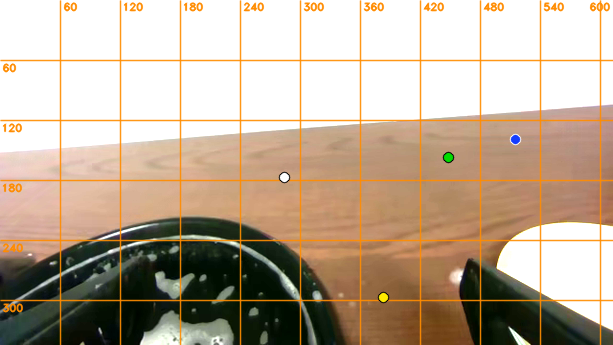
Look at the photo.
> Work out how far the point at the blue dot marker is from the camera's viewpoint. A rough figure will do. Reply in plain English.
I'd estimate 49 centimetres.
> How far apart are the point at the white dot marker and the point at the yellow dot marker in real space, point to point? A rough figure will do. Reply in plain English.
About 24 centimetres apart.
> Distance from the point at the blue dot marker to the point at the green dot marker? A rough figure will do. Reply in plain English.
Best guess: 13 centimetres.
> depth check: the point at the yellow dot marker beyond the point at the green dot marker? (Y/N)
N
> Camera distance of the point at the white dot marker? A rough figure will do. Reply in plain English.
I'd say 47 centimetres.
